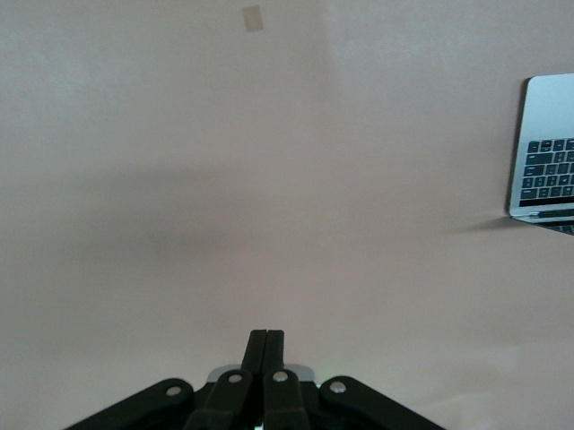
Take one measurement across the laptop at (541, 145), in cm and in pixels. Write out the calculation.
True size ~ 23.1 cm
Edges: (541, 76), (541, 226)
Size in pixels = 226 - 76 = 150 px
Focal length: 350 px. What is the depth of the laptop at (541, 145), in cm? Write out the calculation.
Distance from the camera = focal length * true size / size in pixels = 350 * 23.1 / 150 = 53.9 cm
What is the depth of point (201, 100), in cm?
49.2
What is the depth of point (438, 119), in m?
0.508
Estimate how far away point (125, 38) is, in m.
0.463
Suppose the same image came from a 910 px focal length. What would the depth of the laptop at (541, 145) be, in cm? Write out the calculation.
Distance from the camera = focal length * true size / size in pixels = 910 * 23.1 / 150 = 140.1 cm
